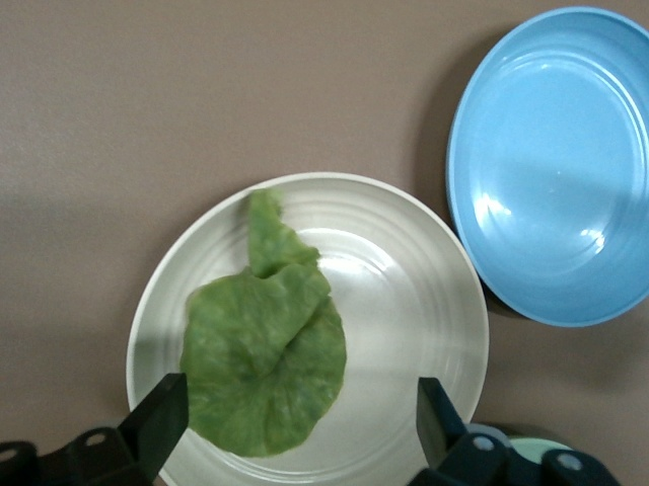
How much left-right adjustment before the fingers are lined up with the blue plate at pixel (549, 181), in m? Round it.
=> right by 0.16 m
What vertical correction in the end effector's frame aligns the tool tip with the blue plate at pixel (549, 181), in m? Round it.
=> up by 0.10 m
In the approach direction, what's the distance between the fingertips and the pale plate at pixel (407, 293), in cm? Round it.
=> about 7 cm
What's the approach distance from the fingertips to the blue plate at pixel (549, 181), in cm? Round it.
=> about 11 cm
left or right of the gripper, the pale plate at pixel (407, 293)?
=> right
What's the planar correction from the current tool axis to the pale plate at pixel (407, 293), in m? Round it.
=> right by 0.06 m, up by 0.03 m
